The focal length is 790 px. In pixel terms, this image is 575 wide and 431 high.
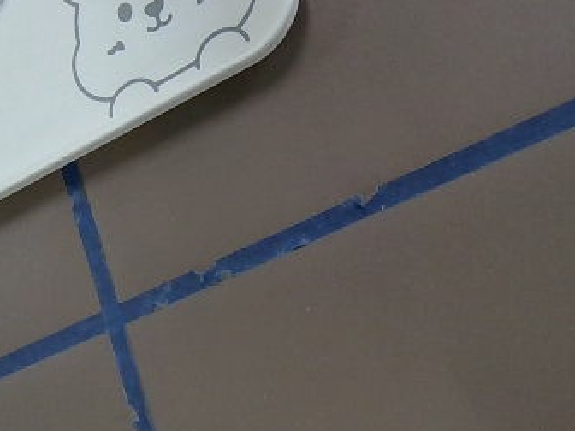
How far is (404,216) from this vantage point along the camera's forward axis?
31.1 centimetres

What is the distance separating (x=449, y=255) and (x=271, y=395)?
0.312 ft

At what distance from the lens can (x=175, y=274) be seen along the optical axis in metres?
0.35

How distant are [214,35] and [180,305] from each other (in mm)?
121

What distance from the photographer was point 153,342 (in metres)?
0.36

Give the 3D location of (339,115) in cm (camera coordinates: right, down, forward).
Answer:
(2.2, -4.1, 32.8)

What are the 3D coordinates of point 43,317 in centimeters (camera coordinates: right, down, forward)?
(-11.6, 4.9, 38.4)

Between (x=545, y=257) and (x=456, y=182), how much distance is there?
0.146 ft

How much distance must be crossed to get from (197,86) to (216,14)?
0.04 metres

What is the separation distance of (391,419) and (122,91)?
19.3 cm

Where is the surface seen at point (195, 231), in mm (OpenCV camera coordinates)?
(-40, 7, 352)

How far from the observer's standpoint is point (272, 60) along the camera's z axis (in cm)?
34.4

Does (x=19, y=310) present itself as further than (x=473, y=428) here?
Yes

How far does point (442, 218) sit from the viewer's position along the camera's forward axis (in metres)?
0.30

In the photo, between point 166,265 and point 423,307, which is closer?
point 423,307

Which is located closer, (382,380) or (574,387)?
(574,387)

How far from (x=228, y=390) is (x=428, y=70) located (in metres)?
0.16

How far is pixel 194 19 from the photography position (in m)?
0.36

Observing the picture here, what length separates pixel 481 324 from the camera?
0.964 ft

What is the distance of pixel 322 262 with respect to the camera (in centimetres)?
32.5

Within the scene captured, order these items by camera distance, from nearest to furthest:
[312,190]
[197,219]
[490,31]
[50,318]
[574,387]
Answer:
[574,387] < [490,31] < [312,190] < [197,219] < [50,318]

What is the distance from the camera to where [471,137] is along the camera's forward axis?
30.3 centimetres

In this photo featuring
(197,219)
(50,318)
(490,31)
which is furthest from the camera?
(50,318)
